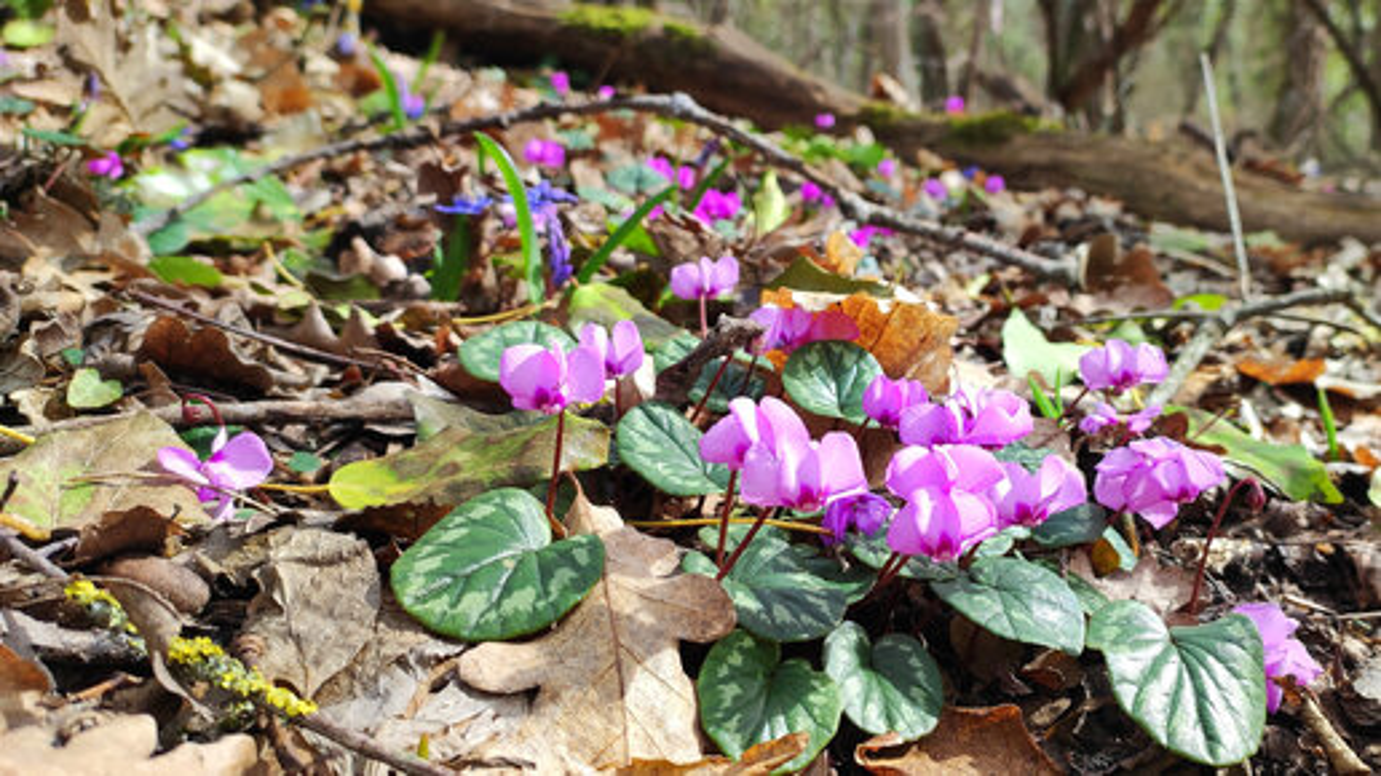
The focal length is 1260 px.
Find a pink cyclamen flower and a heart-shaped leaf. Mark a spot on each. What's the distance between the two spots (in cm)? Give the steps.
Pink cyclamen flower: pixel (1154, 477), depth ≈ 27.4 cm
Heart-shaped leaf: pixel (496, 571), depth ≈ 25.1 cm
Offset across the image ≈ 14.1 cm
Depth offset = 27.4 - 25.1 = 2.3 cm
Distance = √(offset across the image² + depth offset²) = √(14.1² + 2.3²) = 14.3 cm
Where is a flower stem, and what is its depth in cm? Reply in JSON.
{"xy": [1211, 541], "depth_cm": 29.7}
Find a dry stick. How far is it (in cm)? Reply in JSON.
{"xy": [657, 108], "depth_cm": 50.7}
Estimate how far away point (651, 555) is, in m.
0.270
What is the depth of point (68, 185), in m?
0.427
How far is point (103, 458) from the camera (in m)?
0.279
